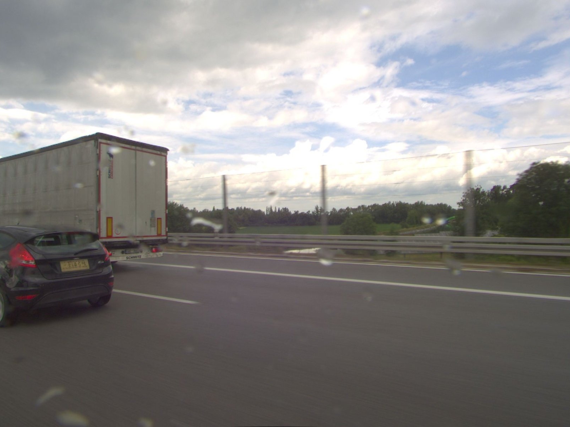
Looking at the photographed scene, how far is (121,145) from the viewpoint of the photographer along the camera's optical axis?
944 cm

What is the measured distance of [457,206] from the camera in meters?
13.7

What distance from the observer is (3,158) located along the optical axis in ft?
42.4

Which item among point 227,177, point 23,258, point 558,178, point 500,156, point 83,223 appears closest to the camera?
point 23,258

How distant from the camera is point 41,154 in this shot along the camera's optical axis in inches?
458

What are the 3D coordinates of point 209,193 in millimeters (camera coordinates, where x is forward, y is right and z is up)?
(19981, -4337, 1118)

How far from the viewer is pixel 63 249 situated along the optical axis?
4.38 m

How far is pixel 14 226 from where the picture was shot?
12.5 meters

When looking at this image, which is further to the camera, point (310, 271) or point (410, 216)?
point (410, 216)

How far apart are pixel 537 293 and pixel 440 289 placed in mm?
1867

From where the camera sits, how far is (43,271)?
426cm

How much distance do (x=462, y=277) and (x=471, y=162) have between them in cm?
545

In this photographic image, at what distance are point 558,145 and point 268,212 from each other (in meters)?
11.8

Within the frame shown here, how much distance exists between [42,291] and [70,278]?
434 mm

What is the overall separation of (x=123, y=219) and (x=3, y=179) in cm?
760

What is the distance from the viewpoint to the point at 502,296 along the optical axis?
728 cm

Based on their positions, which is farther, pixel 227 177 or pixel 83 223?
pixel 227 177

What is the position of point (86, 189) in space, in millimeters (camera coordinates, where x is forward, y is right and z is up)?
(10247, -5934, 683)

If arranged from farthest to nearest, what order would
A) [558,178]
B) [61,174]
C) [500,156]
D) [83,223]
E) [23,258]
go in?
[558,178] > [500,156] > [61,174] > [83,223] > [23,258]

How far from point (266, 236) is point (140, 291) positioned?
11.7 metres

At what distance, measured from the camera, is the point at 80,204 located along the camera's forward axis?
10.3 metres

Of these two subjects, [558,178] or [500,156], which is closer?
[500,156]

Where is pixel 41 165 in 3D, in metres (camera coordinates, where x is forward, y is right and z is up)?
(11.64, -8.28, 1.56)
